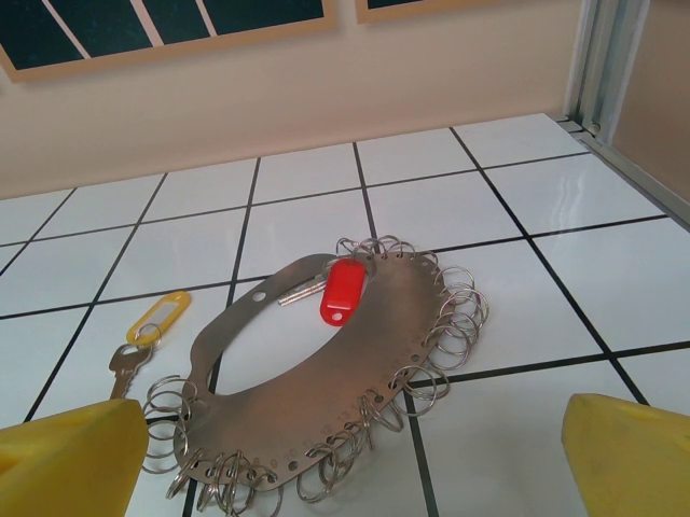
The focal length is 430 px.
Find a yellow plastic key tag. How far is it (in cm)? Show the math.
Location: (152, 325)
Endpoints: (134, 343), (186, 292)
Apparent span = sqrt((186 - 134)^2 + (343 - 292)^2) = 73 px
Real span: about 4.6 cm
Depth = focal length * real span / apparent span = 430 * 4.6 / 73 = 27.1 cm
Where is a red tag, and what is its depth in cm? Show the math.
Location: (339, 304)
Endpoints: (326, 288), (360, 296)
Apparent span = sqrt((360 - 326)^2 + (296 - 288)^2) = 35 px
Real span: about 2.2 cm
Depth = focal length * real span / apparent span = 430 * 2.2 / 35 = 27.0 cm
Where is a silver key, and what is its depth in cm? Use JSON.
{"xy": [127, 358], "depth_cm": 24.7}
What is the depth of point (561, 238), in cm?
27.6
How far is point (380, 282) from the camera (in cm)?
26.5
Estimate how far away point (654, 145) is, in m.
0.386
